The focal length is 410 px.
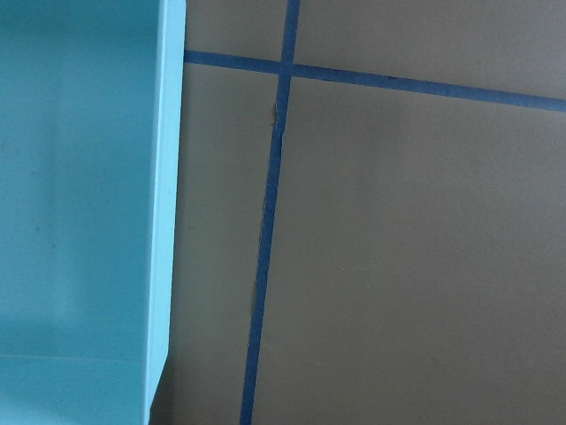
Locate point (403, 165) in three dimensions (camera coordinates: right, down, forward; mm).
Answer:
(103, -40, 353)

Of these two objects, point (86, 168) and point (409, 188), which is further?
point (409, 188)

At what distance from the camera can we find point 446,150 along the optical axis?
0.35 metres

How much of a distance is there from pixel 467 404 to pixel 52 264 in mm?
383

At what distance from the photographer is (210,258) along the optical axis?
34.9 centimetres

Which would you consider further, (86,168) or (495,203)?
(495,203)

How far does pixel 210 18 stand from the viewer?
334mm

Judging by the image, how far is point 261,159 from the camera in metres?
0.34

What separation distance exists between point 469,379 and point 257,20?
36.5 centimetres

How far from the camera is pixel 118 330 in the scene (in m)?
0.34

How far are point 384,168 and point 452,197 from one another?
2.59 inches

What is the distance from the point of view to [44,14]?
322 mm

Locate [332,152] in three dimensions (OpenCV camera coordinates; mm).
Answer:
(42, -50, 348)

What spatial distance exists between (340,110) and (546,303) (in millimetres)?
257

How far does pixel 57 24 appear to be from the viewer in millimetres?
323

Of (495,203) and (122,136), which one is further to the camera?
(495,203)

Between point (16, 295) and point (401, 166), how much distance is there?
0.34 metres

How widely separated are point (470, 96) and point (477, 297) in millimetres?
176

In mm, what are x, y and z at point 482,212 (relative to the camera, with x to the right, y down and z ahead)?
(175, 2, 360)

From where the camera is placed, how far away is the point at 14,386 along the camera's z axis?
1.014 ft

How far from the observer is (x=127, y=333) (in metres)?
0.34
